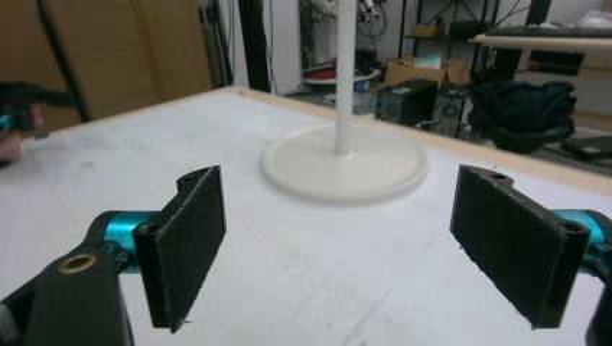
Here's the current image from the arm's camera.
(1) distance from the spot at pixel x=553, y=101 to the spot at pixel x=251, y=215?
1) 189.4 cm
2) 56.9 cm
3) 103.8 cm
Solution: 3
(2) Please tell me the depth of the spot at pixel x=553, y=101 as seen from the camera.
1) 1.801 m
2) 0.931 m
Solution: 2
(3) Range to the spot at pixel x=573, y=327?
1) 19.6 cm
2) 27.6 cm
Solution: 1
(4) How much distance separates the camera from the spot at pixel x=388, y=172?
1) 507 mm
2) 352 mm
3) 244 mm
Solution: 2
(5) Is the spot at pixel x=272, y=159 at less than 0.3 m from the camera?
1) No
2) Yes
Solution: 1
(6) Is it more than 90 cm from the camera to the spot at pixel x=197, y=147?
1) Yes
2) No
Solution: 2
